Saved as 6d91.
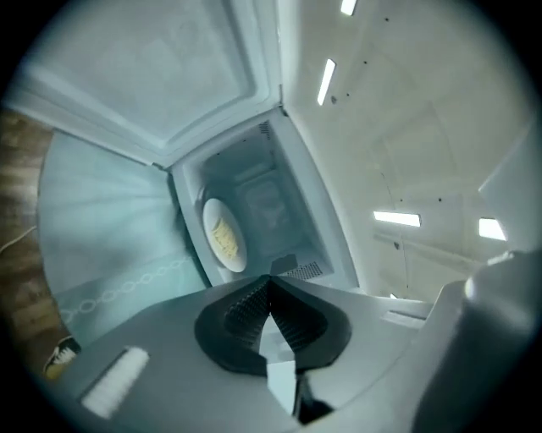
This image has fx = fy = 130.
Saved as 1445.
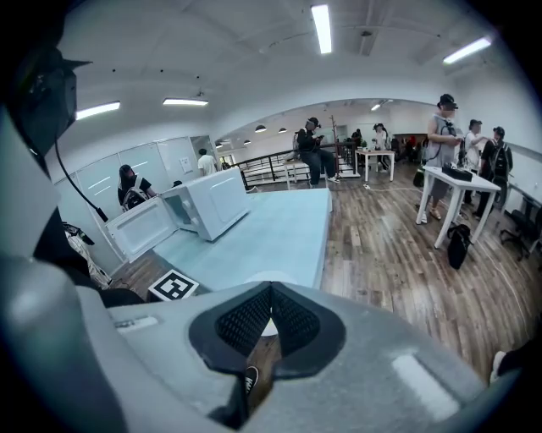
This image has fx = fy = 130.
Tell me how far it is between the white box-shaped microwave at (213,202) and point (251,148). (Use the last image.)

543.6 centimetres

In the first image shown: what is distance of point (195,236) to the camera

19.2 centimetres

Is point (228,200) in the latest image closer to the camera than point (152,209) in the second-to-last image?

no

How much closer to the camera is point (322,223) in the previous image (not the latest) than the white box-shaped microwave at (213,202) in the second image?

30.4 centimetres

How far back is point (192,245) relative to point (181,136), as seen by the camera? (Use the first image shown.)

6.2 centimetres

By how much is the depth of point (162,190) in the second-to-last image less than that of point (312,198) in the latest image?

53.0 centimetres

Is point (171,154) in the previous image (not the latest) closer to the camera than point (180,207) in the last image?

yes

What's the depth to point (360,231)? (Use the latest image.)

134.9 centimetres

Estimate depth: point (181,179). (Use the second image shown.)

314.7 centimetres

